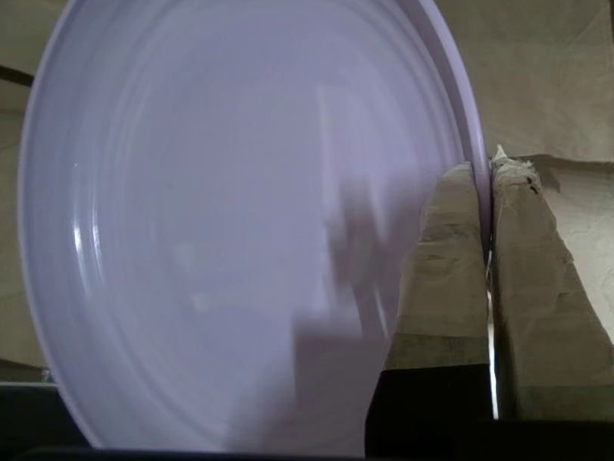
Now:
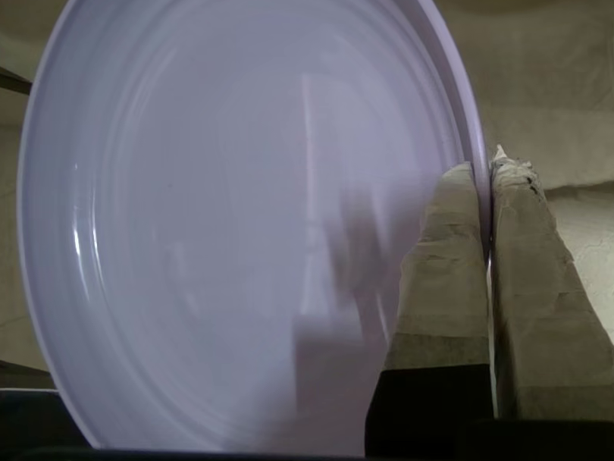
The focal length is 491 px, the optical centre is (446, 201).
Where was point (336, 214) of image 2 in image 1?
moved
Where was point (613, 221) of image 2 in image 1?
[602, 203]
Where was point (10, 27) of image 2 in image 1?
out of view
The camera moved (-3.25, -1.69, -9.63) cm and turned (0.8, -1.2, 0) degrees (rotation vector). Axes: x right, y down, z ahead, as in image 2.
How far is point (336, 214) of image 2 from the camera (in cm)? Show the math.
Match in image 1: it moved, so can't triangulate
Estimated depth ≈ 16.8 cm
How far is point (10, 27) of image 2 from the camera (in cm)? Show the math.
Match in image 1: out of view, so can't triangulate
Estimated depth ≈ 55.0 cm
